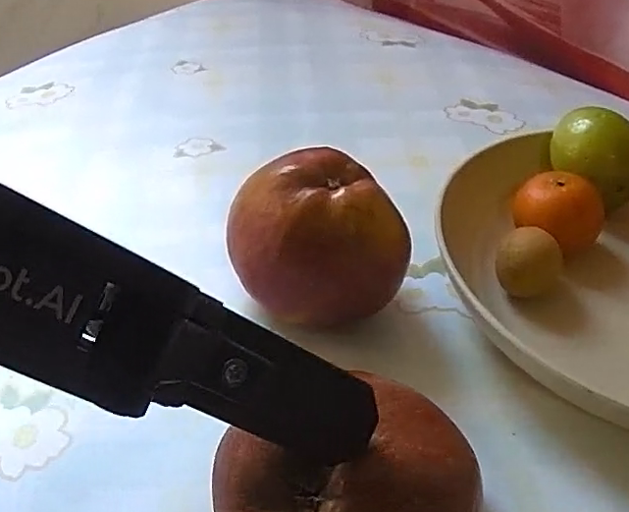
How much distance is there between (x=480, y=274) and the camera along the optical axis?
284mm

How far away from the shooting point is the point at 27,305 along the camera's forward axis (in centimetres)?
8.1

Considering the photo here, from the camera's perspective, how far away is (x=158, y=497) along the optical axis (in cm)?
21.3

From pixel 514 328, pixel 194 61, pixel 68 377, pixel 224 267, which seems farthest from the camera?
pixel 194 61

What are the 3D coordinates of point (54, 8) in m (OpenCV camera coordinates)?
(-0.388, -0.380, 1.015)

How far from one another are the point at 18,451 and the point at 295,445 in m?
0.139

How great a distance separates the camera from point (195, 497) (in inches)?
8.39

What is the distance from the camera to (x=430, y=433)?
0.459 ft

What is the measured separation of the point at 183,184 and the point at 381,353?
0.147 meters

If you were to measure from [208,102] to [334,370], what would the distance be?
0.322m

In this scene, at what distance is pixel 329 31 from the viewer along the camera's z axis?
0.529 metres

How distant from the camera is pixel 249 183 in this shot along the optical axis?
26.2 centimetres

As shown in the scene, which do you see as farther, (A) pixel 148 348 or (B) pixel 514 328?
(B) pixel 514 328

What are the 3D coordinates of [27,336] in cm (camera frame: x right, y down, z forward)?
(-3.4, 0.9, 8.2)

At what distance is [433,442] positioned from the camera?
13.9 cm

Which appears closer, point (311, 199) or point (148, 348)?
point (148, 348)

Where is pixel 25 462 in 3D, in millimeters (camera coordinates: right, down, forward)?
(-97, 65, 224)

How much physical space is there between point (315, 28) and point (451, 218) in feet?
0.981

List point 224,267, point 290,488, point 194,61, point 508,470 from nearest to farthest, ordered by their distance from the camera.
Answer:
point 290,488 < point 508,470 < point 224,267 < point 194,61

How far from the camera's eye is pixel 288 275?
248 millimetres

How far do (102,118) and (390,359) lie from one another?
0.827ft

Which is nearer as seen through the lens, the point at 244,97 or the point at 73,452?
the point at 73,452
